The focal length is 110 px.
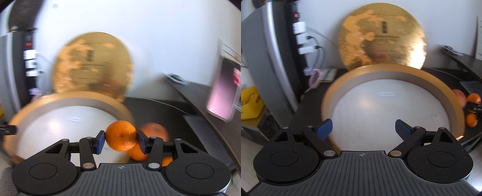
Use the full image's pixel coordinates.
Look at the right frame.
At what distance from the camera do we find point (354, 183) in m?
0.038

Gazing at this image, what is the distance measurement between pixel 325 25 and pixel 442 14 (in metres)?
0.599

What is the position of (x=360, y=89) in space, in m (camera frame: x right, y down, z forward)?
(-0.013, -0.018, 0.389)

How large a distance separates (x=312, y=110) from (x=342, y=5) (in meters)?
0.447

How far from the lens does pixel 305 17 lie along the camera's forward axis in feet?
1.231

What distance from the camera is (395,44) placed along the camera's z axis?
398mm

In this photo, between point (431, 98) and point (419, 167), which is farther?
point (431, 98)

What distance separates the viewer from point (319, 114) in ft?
1.077

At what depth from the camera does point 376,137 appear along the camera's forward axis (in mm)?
248

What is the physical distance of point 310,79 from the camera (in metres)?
0.464

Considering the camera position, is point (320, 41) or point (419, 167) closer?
point (419, 167)

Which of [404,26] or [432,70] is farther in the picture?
[432,70]

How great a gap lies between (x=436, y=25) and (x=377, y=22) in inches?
13.42

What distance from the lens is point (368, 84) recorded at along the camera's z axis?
1.338 ft

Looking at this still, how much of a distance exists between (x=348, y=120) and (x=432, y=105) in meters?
0.260

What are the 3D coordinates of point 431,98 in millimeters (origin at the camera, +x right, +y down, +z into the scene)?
(233, 13, 339)

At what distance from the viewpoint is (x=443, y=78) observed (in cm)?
47.3
